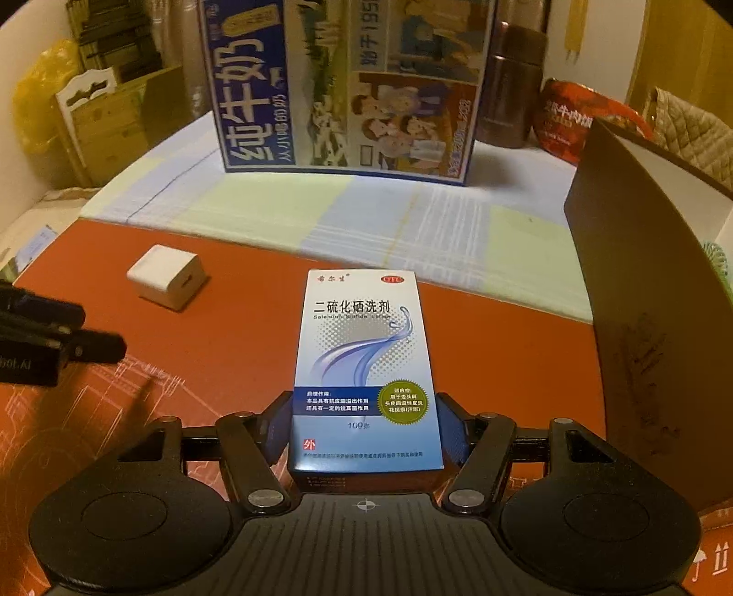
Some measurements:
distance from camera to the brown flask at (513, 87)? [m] 0.362
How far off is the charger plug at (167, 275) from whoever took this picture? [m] 0.216
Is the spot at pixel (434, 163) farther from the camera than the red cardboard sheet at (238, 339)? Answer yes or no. yes
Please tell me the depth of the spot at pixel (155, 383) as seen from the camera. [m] 0.187
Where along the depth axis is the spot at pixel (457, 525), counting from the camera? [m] 0.050
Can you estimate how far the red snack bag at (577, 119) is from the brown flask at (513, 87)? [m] 0.115
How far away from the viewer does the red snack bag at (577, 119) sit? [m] 0.375
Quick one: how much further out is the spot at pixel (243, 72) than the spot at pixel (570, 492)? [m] 0.206
